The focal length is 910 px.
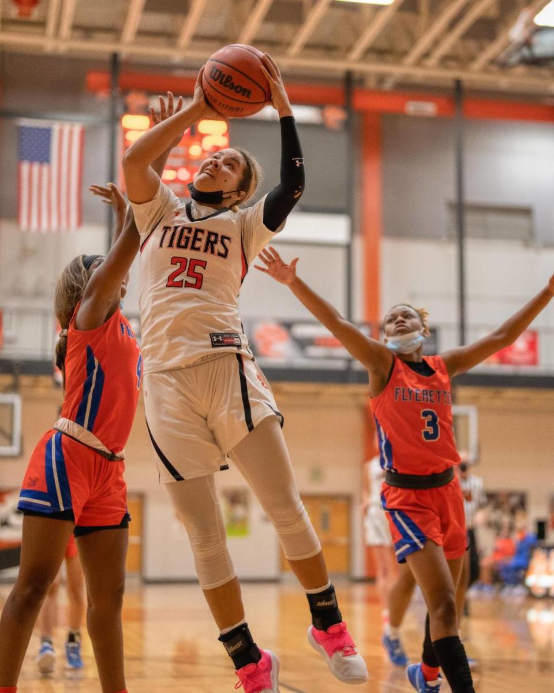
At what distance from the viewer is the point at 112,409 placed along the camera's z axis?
12.1ft

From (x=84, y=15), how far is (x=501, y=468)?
12.5m

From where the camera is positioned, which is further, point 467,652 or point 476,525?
point 476,525

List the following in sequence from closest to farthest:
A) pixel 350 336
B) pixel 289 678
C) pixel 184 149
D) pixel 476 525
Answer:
pixel 350 336 → pixel 289 678 → pixel 476 525 → pixel 184 149

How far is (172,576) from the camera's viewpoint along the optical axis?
18.0 m

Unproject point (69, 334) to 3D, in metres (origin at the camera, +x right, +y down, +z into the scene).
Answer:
(-0.86, -0.05, 3.77)

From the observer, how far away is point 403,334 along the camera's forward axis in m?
4.69

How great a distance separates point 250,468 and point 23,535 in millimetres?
901

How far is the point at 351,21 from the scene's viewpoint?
700 inches

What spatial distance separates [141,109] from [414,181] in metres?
6.24

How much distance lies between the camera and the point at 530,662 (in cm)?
663

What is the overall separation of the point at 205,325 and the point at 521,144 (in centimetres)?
1844

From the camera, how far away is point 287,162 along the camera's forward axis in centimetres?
345

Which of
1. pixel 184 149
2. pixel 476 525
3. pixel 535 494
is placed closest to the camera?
pixel 476 525

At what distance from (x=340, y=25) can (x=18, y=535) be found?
11343mm

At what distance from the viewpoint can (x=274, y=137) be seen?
17.8m

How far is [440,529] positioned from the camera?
4.43 m

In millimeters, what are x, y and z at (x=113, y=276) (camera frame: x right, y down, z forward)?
(-654, -278, 3645)

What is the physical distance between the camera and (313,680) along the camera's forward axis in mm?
5473

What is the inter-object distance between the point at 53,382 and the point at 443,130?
10.0m

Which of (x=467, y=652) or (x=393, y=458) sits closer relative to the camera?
(x=393, y=458)

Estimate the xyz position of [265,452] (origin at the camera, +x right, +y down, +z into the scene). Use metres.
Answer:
(-0.04, 0.39, 3.33)

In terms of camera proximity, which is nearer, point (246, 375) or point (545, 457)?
point (246, 375)
